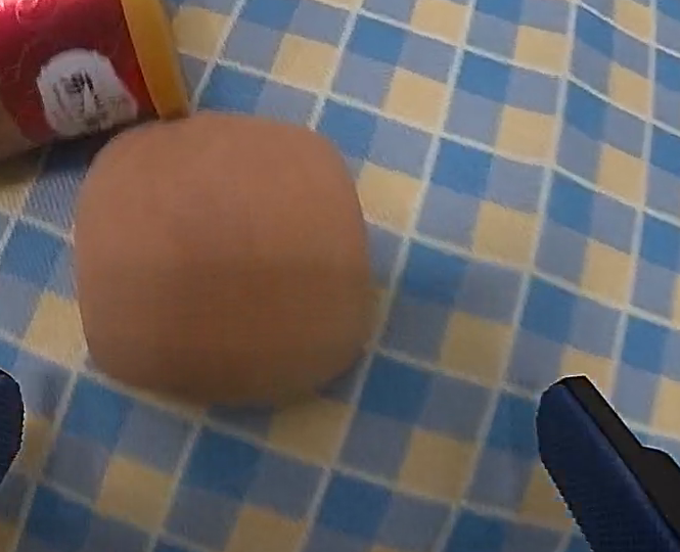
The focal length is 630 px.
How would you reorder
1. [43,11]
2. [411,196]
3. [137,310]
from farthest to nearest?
1. [411,196]
2. [137,310]
3. [43,11]

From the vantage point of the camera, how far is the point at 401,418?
0.132 metres

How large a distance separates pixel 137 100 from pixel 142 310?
0.131 feet

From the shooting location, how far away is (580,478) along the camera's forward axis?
97 millimetres

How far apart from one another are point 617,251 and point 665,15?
0.081 m

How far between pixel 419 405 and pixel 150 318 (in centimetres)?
5.9

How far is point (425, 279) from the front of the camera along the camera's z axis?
139 mm

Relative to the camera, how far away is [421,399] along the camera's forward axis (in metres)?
0.133

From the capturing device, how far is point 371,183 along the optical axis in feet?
0.466

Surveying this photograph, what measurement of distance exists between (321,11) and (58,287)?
0.094 m

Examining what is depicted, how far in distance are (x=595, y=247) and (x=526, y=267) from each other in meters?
0.020

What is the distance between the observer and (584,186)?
0.147 m

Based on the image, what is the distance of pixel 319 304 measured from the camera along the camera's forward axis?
11.9 centimetres

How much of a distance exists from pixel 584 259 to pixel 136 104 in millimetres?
106

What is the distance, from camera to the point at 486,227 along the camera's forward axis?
0.142 metres

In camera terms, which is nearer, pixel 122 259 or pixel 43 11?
pixel 43 11

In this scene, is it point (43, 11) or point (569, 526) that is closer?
point (43, 11)

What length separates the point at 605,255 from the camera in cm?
14.4

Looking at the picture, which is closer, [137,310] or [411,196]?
[137,310]

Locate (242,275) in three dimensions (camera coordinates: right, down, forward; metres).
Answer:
(-0.018, 0.000, 0.119)

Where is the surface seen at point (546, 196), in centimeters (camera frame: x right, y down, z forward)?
(5.0, -1.8, 14.5)

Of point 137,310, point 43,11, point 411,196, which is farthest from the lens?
point 411,196

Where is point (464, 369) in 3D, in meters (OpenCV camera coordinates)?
(0.027, 0.021, 0.135)
